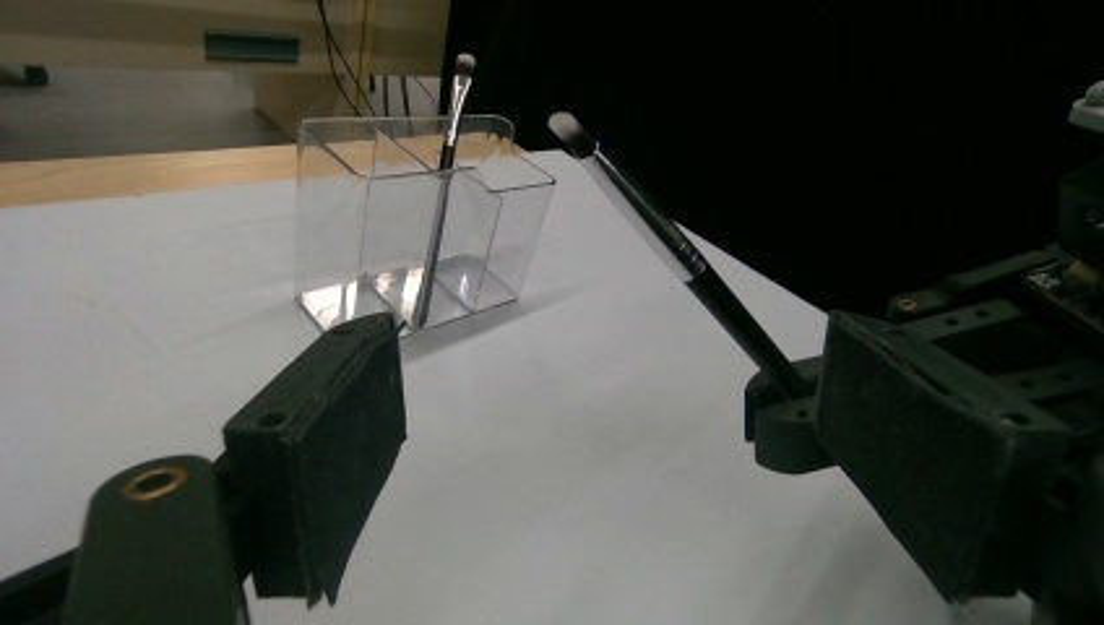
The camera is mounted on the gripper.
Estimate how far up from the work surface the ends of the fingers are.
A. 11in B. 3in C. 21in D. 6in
D.
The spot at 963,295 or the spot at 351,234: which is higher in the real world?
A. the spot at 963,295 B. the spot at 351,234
A.
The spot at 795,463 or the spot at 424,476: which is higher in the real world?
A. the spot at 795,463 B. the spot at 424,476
A.
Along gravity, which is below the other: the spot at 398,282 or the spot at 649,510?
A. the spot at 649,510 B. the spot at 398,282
A.
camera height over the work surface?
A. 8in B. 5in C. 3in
A.
